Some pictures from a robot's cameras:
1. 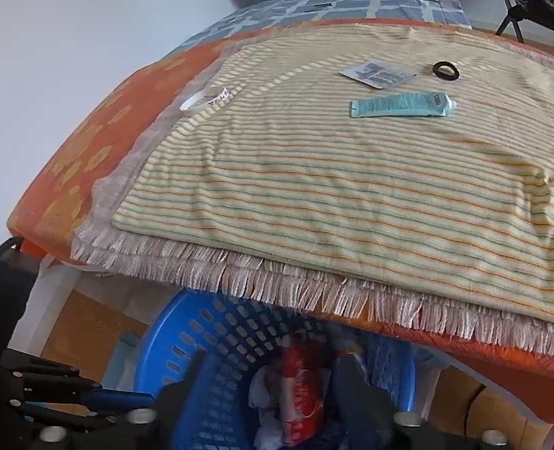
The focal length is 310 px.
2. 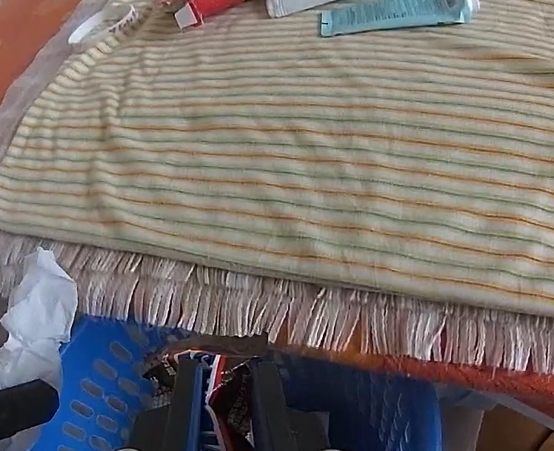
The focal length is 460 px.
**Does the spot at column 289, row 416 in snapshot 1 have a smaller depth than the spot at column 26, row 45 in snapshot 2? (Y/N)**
Y

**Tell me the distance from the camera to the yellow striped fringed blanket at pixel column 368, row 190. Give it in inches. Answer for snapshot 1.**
about 9.1 inches

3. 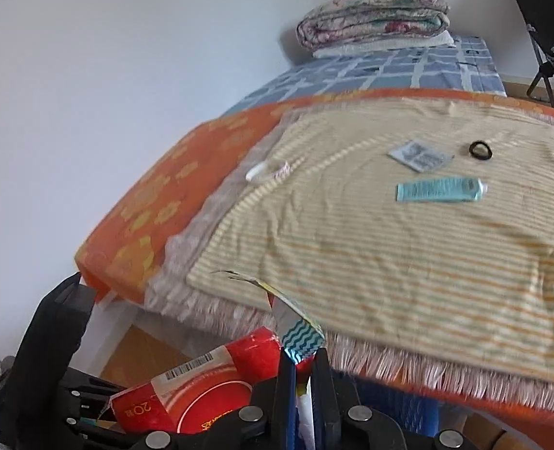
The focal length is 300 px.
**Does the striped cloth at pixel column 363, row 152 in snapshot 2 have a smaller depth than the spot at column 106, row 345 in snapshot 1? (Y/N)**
Y

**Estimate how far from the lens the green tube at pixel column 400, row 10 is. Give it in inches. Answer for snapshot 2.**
about 10.6 inches

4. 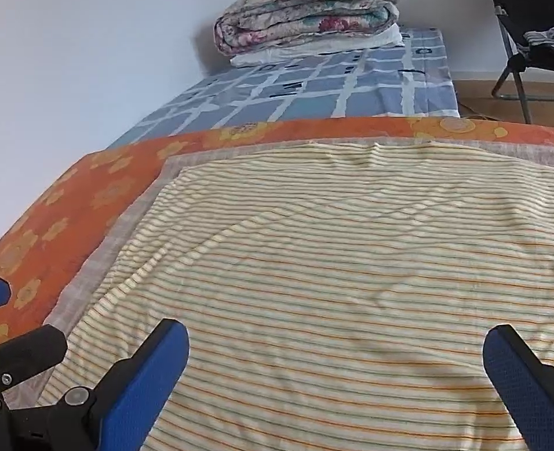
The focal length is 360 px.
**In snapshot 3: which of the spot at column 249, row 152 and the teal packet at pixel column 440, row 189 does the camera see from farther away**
the spot at column 249, row 152

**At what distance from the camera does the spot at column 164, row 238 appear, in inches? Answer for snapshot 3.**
about 19.8 inches

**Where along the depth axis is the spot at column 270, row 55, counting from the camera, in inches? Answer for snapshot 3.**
about 52.8 inches

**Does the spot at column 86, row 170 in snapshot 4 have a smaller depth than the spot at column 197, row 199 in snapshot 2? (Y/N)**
N

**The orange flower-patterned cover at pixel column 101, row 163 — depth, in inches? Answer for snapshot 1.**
about 18.2 inches

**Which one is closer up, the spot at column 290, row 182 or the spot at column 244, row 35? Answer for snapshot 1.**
the spot at column 290, row 182

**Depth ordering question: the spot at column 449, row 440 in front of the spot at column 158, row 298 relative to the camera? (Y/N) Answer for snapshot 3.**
Y

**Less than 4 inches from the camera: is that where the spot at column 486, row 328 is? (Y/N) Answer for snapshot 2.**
N

